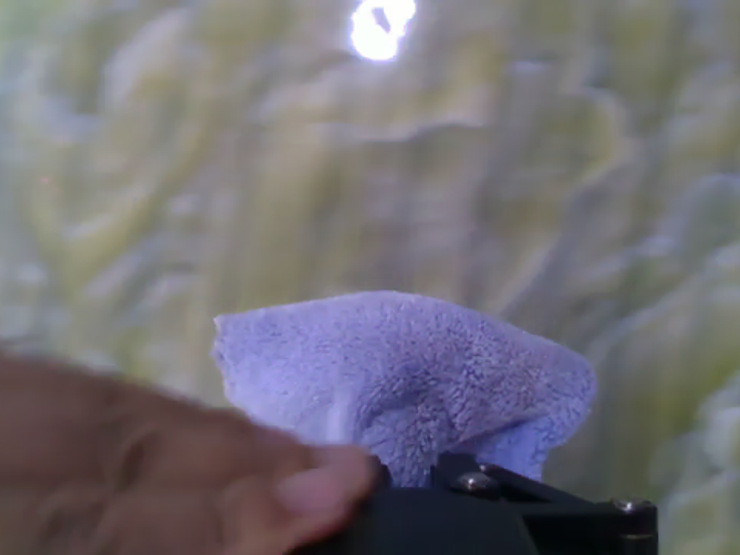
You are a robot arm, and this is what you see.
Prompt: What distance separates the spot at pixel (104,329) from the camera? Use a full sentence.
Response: The camera sees the spot at pixel (104,329) at a depth of 34.9 cm.

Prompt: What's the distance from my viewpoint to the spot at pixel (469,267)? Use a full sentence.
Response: The range from the camera to the spot at pixel (469,267) is 34.7 cm.

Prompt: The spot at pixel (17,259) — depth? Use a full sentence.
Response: From the look of it, the spot at pixel (17,259) is 34.8 cm from the camera.

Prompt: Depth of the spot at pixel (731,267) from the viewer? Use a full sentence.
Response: Seen from the camera, the spot at pixel (731,267) lies at a depth of 34.6 cm.

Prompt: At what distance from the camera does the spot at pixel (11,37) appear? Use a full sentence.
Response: From the viewpoint of this photo, the spot at pixel (11,37) is 34.5 cm away.

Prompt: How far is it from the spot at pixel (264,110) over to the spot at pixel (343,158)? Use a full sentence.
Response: The spot at pixel (264,110) and the spot at pixel (343,158) sit about 4.4 cm from each other.

